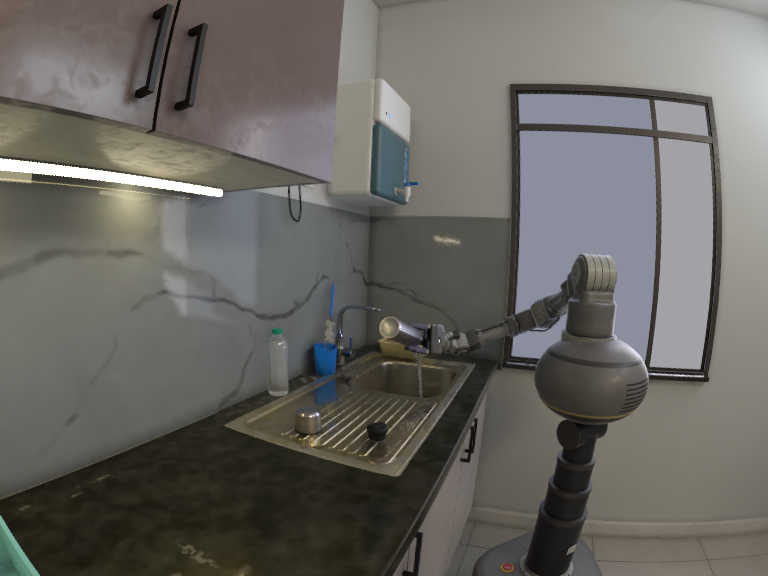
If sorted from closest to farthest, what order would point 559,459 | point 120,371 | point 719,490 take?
point 120,371, point 559,459, point 719,490

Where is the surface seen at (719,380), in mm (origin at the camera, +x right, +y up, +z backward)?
(1453, -401, -1257)

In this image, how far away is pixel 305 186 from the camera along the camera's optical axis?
131.0cm

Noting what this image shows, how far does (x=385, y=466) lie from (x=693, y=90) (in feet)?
6.152

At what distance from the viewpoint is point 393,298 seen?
1.803 m

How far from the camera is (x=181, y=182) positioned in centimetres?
76.5

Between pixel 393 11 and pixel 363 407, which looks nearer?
pixel 363 407

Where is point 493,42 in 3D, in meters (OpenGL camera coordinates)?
(0.502, 1.125, -1.534)

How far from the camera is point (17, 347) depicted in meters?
0.478

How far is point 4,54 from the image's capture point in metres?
0.208

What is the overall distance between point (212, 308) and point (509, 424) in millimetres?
1330

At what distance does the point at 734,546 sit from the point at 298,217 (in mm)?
2511

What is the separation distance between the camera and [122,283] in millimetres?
700

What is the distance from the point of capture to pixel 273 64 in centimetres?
60.6

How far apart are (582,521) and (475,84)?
1754 millimetres

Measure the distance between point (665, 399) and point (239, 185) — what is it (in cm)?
177.4

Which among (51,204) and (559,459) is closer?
(51,204)

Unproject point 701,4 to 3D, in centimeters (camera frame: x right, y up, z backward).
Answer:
(151.1, 134.9, -110.6)

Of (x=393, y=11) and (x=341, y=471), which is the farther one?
(x=393, y=11)

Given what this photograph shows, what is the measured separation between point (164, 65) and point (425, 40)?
5.293 feet

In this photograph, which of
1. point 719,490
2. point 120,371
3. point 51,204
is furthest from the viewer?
point 719,490

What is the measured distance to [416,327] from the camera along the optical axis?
1.319 metres

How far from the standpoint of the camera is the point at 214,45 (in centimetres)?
47.4
